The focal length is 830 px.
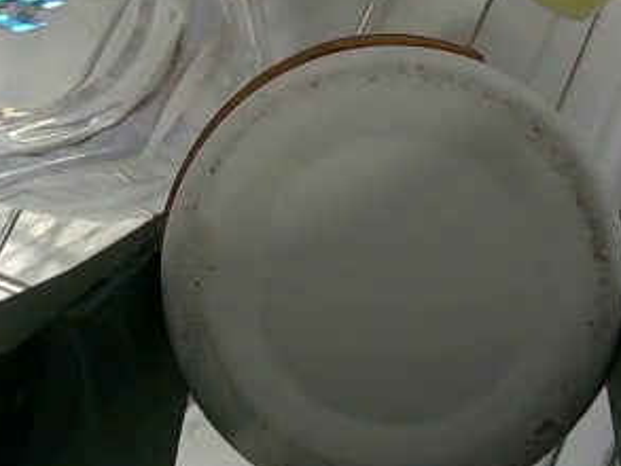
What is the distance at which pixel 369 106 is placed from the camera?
10.9 cm

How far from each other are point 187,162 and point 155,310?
22 mm

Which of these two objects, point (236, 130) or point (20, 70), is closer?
point (236, 130)

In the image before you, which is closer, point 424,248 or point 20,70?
point 424,248

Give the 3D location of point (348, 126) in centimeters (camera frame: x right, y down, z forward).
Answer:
(0.5, -1.4, 11.0)

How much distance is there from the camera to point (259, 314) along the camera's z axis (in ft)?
0.374

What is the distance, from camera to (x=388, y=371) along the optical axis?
11.3cm

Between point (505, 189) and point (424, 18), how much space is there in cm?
14.9

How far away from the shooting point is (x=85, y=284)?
112mm

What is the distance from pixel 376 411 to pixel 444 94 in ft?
0.142

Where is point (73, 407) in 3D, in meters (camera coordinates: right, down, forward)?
(-0.026, 0.019, 0.101)

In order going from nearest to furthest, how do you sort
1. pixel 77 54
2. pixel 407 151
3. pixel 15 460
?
pixel 15 460, pixel 407 151, pixel 77 54

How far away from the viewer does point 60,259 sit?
0.820 feet

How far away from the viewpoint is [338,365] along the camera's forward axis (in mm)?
114

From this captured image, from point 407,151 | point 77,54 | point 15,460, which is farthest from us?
point 77,54

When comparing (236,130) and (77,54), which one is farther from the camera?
(77,54)

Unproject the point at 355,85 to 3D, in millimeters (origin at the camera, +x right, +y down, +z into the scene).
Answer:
(6, -20, 110)

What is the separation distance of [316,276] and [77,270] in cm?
3.2

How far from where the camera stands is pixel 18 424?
8.9 centimetres

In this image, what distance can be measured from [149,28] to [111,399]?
5.7 cm

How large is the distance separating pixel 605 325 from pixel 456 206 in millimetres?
26

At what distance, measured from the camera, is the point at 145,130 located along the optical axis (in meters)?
0.137

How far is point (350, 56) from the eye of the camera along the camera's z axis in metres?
0.110
